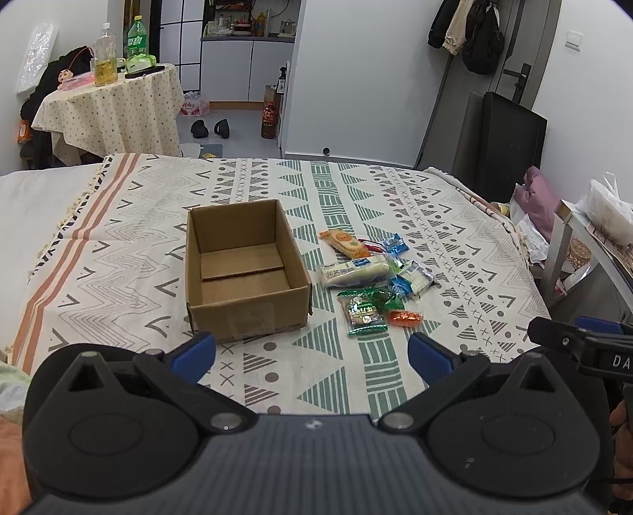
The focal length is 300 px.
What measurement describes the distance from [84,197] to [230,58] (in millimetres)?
2370

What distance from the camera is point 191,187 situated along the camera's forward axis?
69.7 cm

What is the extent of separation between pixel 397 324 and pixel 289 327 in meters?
0.178

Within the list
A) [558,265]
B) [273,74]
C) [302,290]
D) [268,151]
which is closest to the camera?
[302,290]

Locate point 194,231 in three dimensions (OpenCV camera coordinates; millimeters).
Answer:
(-203, -56, 478)

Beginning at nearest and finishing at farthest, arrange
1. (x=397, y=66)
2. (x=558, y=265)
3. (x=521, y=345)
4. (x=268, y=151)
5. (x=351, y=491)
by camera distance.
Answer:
(x=351, y=491) → (x=521, y=345) → (x=558, y=265) → (x=397, y=66) → (x=268, y=151)

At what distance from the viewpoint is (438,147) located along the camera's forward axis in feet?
5.401

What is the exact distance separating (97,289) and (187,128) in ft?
7.050

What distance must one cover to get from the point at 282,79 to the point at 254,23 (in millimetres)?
1420

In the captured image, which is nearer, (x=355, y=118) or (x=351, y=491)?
(x=351, y=491)

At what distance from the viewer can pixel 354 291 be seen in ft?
1.582

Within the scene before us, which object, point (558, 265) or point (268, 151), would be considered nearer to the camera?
point (558, 265)

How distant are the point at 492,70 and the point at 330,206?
1259 millimetres

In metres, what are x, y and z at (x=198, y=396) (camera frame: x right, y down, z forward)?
(-0.030, 0.034, 0.067)

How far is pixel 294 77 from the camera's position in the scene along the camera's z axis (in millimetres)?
1452

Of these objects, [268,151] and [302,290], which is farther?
[268,151]

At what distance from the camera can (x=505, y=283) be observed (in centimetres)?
56.3

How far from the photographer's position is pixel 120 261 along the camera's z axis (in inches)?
18.87

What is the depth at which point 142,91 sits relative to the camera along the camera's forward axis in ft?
2.418

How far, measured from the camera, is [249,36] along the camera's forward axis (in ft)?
6.850

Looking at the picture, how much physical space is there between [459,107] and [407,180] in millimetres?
1002

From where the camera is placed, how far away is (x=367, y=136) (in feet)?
5.800

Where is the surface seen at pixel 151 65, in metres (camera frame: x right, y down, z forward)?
(-0.568, -0.700, 0.747)
